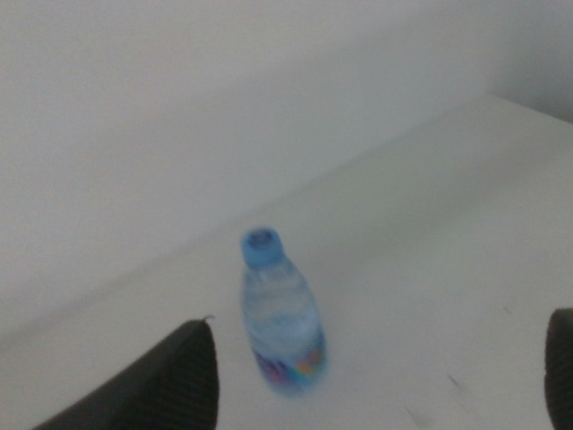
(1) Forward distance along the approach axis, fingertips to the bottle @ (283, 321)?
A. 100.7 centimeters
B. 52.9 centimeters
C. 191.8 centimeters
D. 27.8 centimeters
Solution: D
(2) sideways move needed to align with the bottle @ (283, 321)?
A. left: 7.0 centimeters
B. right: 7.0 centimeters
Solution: A
